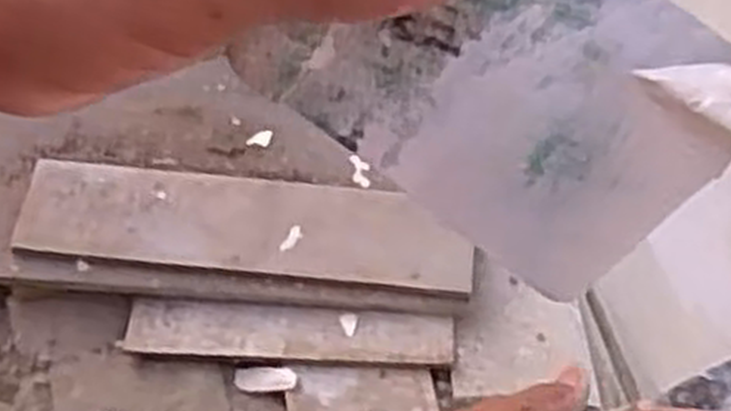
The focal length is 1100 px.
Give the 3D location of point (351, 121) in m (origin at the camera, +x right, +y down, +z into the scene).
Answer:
(-0.003, -0.020, 0.267)

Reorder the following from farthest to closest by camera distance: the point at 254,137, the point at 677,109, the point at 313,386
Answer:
1. the point at 254,137
2. the point at 313,386
3. the point at 677,109

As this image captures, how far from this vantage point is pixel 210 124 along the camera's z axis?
0.74 metres

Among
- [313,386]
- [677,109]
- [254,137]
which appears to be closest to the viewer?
[677,109]

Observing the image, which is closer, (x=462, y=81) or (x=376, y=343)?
(x=462, y=81)

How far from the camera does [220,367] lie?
67.5 centimetres

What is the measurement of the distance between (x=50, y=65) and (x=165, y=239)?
1.477 ft

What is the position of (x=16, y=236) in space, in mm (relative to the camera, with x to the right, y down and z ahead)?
(-217, 19, 688)

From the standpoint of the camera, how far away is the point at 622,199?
9.98 inches

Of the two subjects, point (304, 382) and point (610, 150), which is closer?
point (610, 150)

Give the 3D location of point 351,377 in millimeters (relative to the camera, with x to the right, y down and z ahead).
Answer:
(-8, 101, 661)

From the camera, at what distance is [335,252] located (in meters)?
0.68

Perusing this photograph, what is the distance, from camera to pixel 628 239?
258 millimetres

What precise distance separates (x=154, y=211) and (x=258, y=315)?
9.4 centimetres

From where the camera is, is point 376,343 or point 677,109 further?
point 376,343

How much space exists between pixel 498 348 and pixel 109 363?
0.24 metres

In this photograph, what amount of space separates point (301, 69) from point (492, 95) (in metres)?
0.05

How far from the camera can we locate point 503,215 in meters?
0.27

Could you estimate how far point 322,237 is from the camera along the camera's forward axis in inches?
26.96

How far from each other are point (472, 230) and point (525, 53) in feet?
0.16

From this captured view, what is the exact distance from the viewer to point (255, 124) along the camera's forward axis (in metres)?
0.73

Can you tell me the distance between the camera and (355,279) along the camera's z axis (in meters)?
0.67
